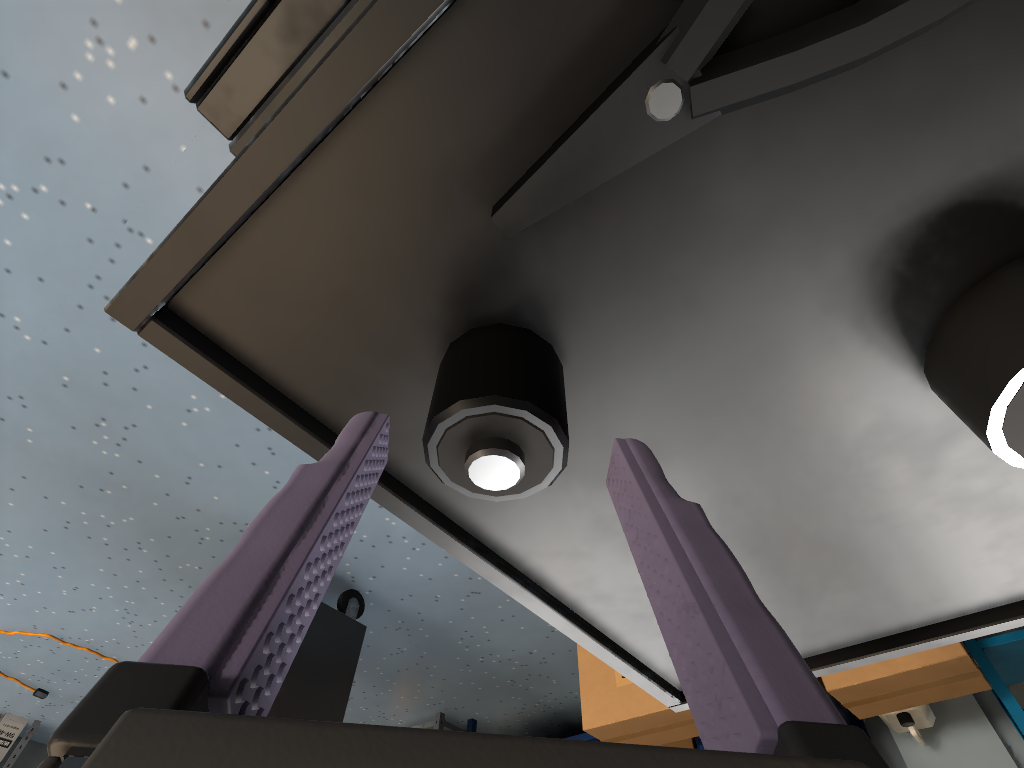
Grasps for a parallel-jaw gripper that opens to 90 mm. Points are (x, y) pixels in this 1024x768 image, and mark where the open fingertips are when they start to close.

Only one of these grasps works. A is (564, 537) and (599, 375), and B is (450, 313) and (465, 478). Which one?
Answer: B

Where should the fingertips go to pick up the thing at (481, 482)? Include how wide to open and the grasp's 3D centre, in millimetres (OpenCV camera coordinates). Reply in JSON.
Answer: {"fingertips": [[401, 400], [592, 415]], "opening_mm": 68, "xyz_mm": [-5, 8, 184]}

